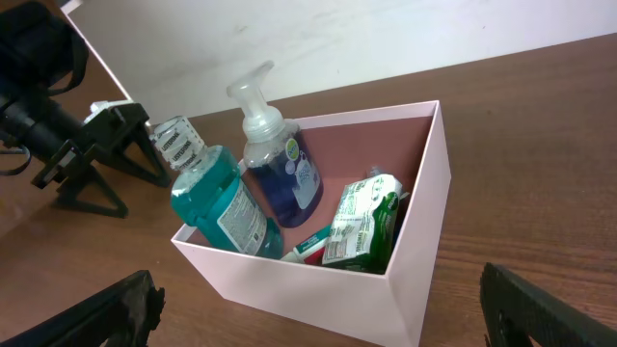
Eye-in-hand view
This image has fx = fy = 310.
Query: distance left right from fingers to the white cap at pixel column 264, row 123? Report lengths in inches. Tell me briefly.
Result: Around 1.7in to the left.
Query: How far ahead of the fingertips, in the direction they point, is the white cap at pixel column 264, row 123? Report lengths in inches. Tell me briefly.
Result: 9.1in along the approach axis.
Query: How far would my fingertips travel in a straight line to get to the toothpaste tube at pixel column 307, row 252? Report lengths in inches. Tell me briefly.
Result: Close to 8.1in.
